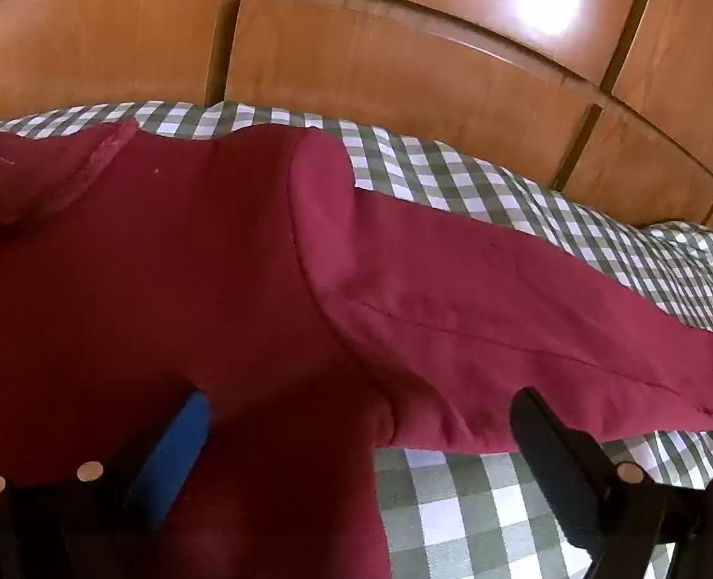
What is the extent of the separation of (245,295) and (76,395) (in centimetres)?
7.1

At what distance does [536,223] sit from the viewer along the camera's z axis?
261 millimetres

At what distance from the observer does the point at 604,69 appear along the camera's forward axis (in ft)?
1.00

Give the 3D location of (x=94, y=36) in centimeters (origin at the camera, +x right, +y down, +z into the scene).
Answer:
(-24.2, -23.6, 23.7)

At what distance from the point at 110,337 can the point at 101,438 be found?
0.118 ft

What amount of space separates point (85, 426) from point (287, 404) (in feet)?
0.22

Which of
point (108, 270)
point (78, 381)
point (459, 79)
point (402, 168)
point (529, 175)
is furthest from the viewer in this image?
point (529, 175)

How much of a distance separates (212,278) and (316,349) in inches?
1.85

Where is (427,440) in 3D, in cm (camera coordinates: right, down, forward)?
(2.5, 5.2, 12.5)

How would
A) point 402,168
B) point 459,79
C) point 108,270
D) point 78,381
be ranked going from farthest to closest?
1. point 459,79
2. point 402,168
3. point 108,270
4. point 78,381

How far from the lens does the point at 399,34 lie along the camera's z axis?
286 millimetres

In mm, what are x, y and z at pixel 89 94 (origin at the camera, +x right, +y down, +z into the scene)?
(-261, -191, 274)

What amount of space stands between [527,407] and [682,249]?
0.47 m

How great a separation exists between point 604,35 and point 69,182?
48.0 centimetres

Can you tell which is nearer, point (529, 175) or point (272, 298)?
point (272, 298)

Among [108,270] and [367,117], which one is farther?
[367,117]

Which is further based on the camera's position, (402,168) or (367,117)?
(367,117)

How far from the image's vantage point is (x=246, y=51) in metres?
0.28

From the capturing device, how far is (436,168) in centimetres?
28.1

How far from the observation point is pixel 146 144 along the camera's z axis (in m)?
0.18

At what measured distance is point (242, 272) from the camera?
0.14 meters

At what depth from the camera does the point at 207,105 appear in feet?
1.01

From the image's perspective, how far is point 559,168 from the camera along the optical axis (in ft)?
1.28
